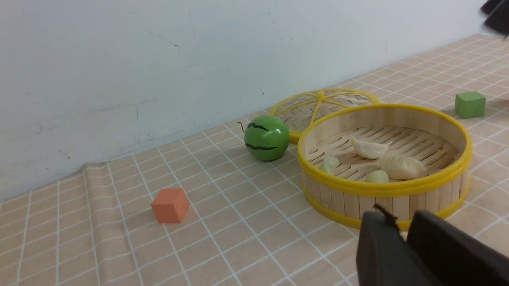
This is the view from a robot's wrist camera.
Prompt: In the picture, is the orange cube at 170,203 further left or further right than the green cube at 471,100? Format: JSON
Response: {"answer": "left"}

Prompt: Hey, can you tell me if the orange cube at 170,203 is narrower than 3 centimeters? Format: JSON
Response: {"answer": false}

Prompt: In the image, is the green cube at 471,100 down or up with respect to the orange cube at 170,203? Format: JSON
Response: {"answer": "up"}

